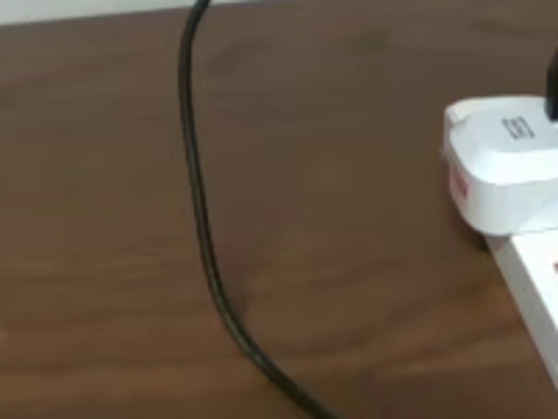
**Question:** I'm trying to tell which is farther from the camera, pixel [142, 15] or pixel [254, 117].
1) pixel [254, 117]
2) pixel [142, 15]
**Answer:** 2

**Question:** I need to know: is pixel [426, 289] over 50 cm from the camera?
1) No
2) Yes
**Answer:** 1

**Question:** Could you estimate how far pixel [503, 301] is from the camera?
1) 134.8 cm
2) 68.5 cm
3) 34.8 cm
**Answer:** 3

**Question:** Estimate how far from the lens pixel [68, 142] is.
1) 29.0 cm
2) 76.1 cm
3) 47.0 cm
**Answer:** 3

